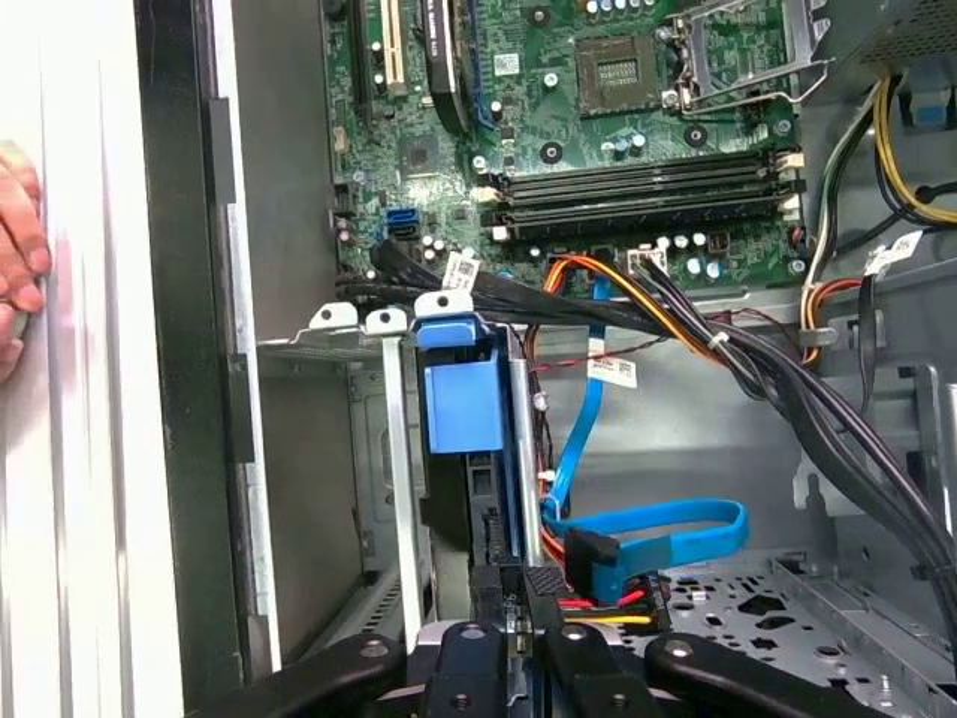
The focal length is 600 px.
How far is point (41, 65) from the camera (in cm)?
37.7
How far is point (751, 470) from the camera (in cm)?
32.1
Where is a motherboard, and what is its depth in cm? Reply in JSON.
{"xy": [516, 133], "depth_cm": 32.1}
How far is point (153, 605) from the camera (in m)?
0.360
